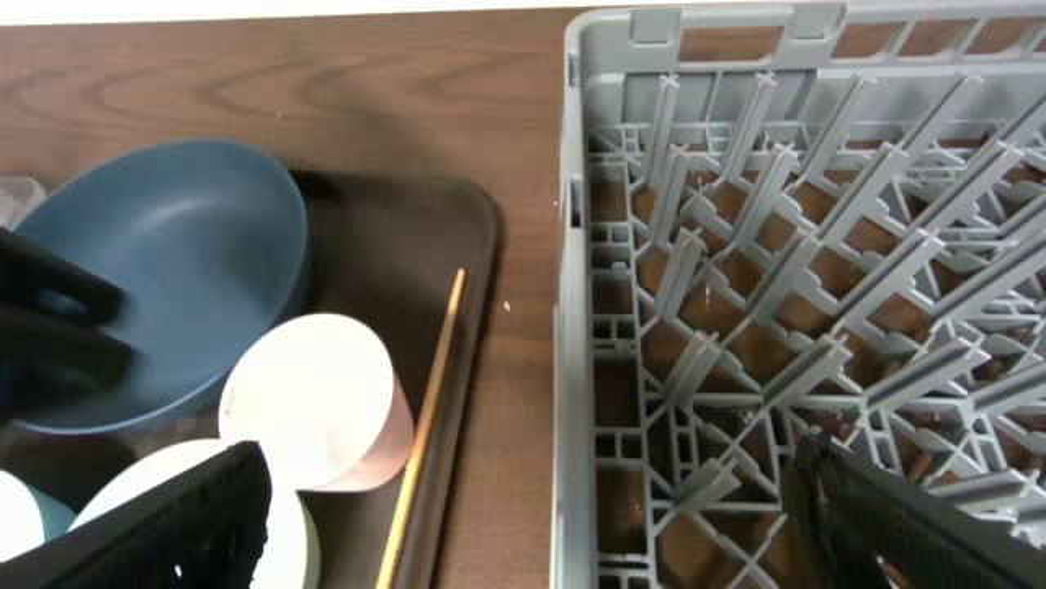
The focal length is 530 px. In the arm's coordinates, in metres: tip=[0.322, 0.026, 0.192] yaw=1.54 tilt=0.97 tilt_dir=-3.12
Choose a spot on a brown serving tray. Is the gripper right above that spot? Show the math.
Brown serving tray: at (401, 229)
Spot straight below the gripper: (547, 556)
Gap right in the picture ≈ -0.099 m
Gap up in the picture ≈ 0.209 m
Picture right, in the arm's axes = (cos(yaw), sin(yaw)) = (cos(1.54), sin(1.54)) = (0.031, 1.000)
Picture up, in the arm's axes = (-sin(yaw), cos(yaw)) = (-1.000, 0.031)
Move = gap right × picture right + gap up × picture up = -0.099 × (0.031, 1.000) + 0.209 × (-1.000, 0.031) = (-0.212, -0.093) m
New position = tip + move = (0.322, 0.026) + (-0.212, -0.093) = (0.110, -0.067) m
Length of the move = √((-0.212)² + (-0.093)²) = 0.232 m
Lined up (within 0.02 m)? 0.232 ≥ 0.02, so no
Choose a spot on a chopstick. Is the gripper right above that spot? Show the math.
Chopstick: at (389, 562)
Spot straight below the gripper: (547, 556)
Gap right in the picture ≈ -0.081 m
Gap up in the picture ≈ 0.001 m
Picture right, in the arm's axes = (cos(yaw), sin(yaw)) = (cos(1.54), sin(1.54)) = (0.031, 1.000)
Picture up, in the arm's axes = (-sin(yaw), cos(yaw)) = (-1.000, 0.031)
Move = gap right × picture right + gap up × picture up = -0.081 × (0.031, 1.000) + 0.001 × (-1.000, 0.031) = (-0.004, -0.081) m
New position = tip + move = (0.322, 0.026) + (-0.004, -0.081) = (0.318, -0.055) m
Length of the move = √((-0.004)² + (-0.081)²) = 0.081 m
Lined up (within 0.02 m)? 0.081 ≥ 0.02, so no
